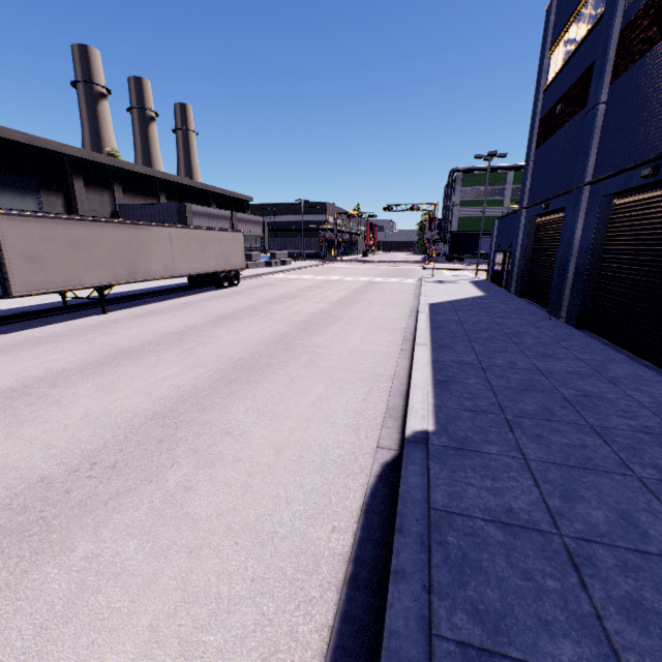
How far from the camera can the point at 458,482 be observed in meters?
3.98

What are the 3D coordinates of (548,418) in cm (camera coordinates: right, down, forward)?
(361, 145, 549)

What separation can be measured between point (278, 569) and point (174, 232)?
18.3 m

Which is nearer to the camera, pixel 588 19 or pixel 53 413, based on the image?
pixel 53 413

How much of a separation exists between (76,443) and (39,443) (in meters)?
0.56

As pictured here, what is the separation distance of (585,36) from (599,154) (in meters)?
5.89

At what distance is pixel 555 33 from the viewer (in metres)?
16.4

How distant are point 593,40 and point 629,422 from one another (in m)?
14.9

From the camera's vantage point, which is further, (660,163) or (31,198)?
(31,198)

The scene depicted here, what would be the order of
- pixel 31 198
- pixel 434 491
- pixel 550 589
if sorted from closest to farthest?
pixel 550 589 → pixel 434 491 → pixel 31 198

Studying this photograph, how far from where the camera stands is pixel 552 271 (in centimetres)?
1534

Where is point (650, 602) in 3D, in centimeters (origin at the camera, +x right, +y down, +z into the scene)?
(256, 217, 265)

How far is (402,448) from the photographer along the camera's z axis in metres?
4.97

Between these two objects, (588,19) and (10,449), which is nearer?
(10,449)

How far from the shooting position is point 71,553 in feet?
10.9

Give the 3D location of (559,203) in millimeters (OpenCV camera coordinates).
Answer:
(9884, -5536, 14344)

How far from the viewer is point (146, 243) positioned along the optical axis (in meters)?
16.1

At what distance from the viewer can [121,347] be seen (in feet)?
32.6

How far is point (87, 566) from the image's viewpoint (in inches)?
125

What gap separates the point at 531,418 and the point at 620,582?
2899 mm

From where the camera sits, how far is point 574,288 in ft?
40.2

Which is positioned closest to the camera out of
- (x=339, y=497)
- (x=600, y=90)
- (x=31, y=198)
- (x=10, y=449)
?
(x=339, y=497)

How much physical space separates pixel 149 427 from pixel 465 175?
211 ft
